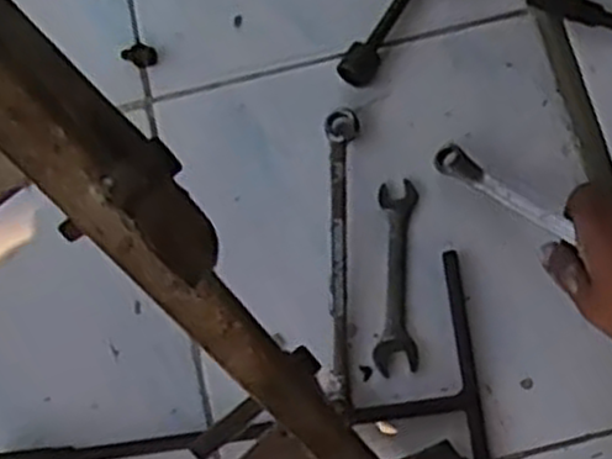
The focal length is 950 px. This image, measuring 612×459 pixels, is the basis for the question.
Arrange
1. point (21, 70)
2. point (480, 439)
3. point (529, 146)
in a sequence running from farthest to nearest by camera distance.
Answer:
1. point (529, 146)
2. point (480, 439)
3. point (21, 70)

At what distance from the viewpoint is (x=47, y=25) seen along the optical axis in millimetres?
723

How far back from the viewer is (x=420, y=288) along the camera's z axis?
61.7cm

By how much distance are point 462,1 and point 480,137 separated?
10.2cm

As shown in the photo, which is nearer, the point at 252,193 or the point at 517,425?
the point at 517,425

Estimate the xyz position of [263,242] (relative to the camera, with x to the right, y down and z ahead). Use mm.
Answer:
(-28, 9, 652)

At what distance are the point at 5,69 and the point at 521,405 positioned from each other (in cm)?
42.2

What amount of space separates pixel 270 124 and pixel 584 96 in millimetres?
216

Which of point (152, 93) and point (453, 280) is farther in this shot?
point (152, 93)

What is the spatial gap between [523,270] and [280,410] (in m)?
0.277

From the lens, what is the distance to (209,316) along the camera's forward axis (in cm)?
33.7

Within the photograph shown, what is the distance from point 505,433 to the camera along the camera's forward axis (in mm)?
580

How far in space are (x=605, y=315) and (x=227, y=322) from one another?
0.245 m

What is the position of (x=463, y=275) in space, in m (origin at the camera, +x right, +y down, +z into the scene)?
(0.103, 0.030, 0.616)

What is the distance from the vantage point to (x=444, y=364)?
0.598 metres

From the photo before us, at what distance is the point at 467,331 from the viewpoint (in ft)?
1.986

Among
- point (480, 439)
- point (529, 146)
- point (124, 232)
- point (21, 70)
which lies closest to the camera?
point (21, 70)

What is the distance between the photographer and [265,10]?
0.705m

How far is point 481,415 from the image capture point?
585 mm

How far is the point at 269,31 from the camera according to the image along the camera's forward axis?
697 millimetres

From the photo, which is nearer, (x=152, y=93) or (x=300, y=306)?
(x=300, y=306)

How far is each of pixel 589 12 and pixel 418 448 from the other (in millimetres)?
308

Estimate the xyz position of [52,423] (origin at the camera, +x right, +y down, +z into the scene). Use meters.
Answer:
(-0.160, 0.125, 0.625)
